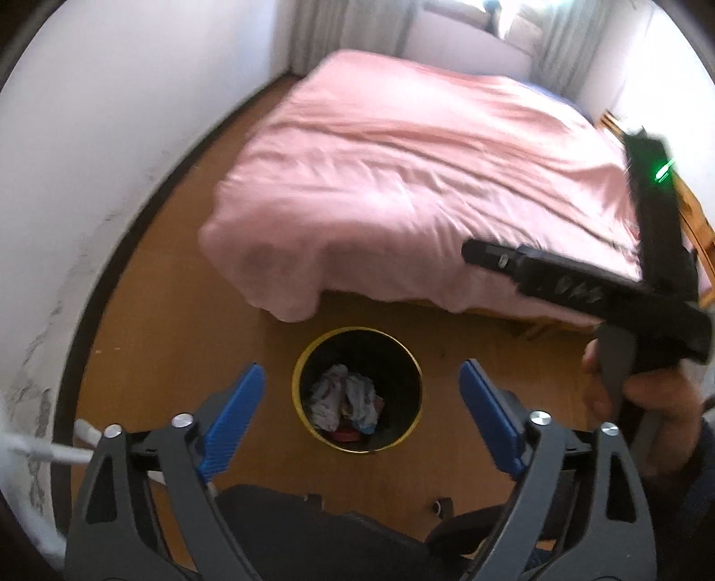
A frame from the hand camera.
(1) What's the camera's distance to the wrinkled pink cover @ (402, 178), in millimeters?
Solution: 562 mm
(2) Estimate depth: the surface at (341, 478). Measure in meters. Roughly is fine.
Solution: 0.58 m
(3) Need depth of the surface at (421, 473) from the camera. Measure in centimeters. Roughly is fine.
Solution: 61 cm
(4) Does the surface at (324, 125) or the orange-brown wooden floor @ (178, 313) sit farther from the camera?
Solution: the orange-brown wooden floor @ (178, 313)
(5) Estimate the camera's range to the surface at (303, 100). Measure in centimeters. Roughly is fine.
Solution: 70 cm
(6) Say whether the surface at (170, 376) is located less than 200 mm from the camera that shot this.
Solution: no
